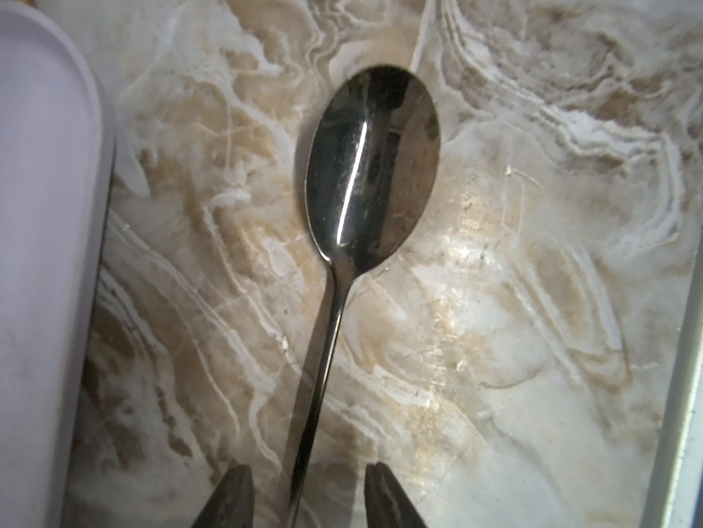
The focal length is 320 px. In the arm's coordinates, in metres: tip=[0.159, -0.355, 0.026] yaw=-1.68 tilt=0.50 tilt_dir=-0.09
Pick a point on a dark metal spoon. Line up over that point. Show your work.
Dark metal spoon: pixel (373, 159)
Going straight down, the gripper lands at: (314, 456)
Gap right in the picture ~ 0.019 m
Gap up in the picture ~ 0.087 m
Picture right, in the arm's axes = (cos(yaw), sin(yaw)) = (cos(-1.68), sin(-1.68)) = (-0.109, -0.994)
Picture up, in the arm's axes = (-sin(yaw), cos(yaw)) = (0.994, -0.109)
Move = gap right * picture right + gap up * picture up = 0.019 * (-0.109, -0.994) + 0.087 * (0.994, -0.109) = (0.084, -0.028) m
New position = tip + move = (0.159, -0.355) + (0.084, -0.028) = (0.243, -0.383) m
Length of the move = sqrt(0.084**2 + (-0.028)**2) = 0.089 m
Lined up already (within 0.02 m)? 0.089 >= 0.02, so no
